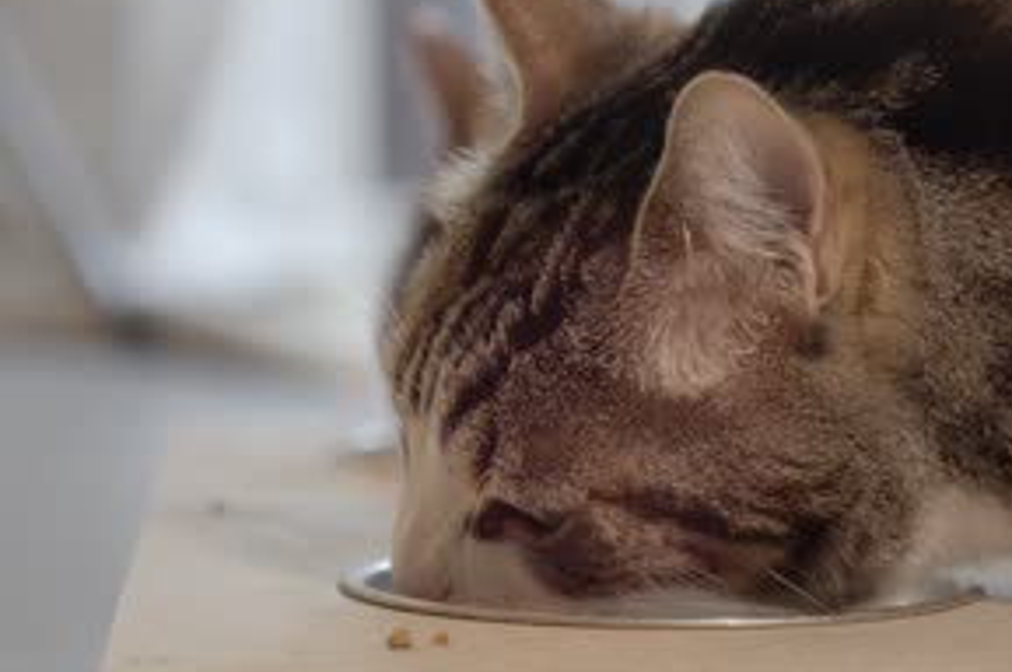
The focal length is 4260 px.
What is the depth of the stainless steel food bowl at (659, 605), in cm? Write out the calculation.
Edges: (338, 585), (962, 605)
Real size ≈ 12.9 cm
Size in pixels = √((962 − 338)² + (605 − 585)²) = 624 px
Depth = focal length × real size / size in pixels = 4260 × 12.9 / 624 = 88.1 cm
